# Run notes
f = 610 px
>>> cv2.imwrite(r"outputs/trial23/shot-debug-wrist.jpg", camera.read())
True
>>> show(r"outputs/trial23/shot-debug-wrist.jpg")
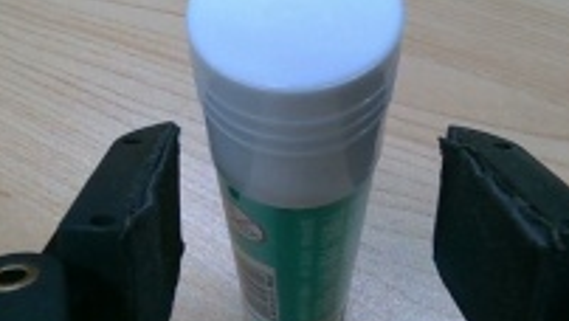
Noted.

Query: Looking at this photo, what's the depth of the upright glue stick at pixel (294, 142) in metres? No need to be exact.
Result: 0.07
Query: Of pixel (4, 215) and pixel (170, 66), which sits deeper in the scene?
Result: pixel (170, 66)
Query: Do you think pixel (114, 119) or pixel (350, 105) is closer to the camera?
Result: pixel (350, 105)
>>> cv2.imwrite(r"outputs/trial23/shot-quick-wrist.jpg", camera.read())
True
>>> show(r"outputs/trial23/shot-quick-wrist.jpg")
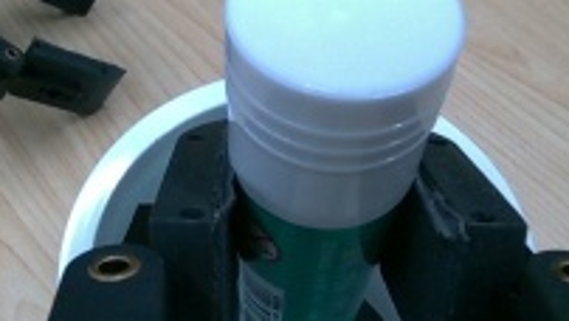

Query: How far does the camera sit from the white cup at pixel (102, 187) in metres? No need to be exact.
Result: 0.12
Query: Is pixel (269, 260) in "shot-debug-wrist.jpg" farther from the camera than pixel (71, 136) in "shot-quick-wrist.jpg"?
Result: no
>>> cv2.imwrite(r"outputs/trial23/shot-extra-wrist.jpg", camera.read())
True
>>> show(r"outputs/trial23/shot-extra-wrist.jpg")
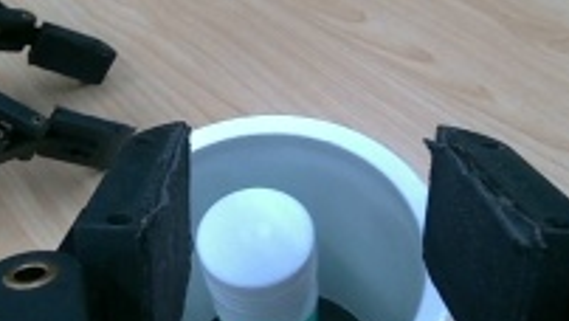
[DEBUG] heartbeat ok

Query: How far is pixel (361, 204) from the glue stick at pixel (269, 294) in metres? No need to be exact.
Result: 0.05
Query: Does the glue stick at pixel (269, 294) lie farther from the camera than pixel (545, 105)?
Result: no
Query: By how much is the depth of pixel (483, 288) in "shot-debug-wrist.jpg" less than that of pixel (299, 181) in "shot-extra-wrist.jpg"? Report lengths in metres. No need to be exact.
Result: 0.09
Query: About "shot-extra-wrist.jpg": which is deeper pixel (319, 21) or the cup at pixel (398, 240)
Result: pixel (319, 21)
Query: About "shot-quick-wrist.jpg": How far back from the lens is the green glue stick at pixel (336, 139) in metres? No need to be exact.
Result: 0.07
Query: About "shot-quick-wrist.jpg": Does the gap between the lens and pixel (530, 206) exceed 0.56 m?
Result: no
